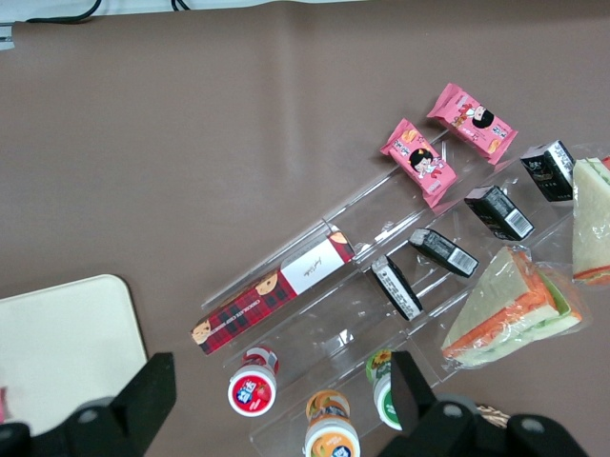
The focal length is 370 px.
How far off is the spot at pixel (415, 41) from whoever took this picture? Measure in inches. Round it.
About 23 in

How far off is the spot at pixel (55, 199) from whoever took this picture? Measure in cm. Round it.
About 58 cm

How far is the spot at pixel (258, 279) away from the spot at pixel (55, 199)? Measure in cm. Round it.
About 36 cm

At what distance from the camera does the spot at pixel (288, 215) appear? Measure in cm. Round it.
About 58 cm

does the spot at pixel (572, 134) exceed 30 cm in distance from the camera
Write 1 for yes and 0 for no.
1

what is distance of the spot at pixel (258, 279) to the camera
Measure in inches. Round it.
About 20 in

